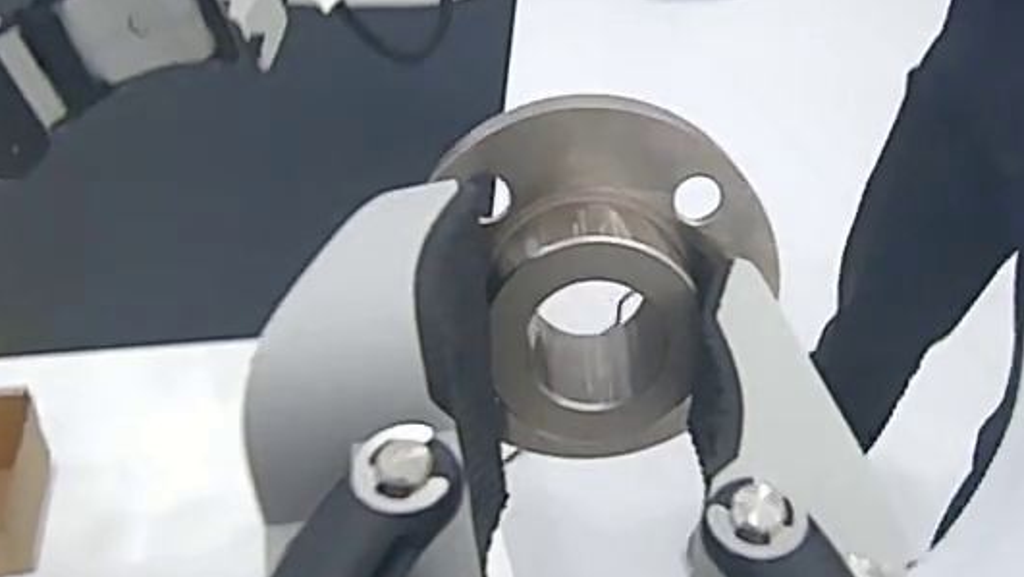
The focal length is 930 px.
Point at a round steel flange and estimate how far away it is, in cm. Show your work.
Pixel: (621, 207)
Endpoints: (573, 98), (668, 436)
Size in the image = sqrt((668 - 573)^2 + (436 - 98)^2) = 351 px
True size: about 5.2 cm
Depth = focal length * true size / size in the image = 930 * 5.2 / 351 = 13.8 cm
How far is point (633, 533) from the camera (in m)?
1.51
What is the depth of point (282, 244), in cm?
133.6
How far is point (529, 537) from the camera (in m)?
1.46
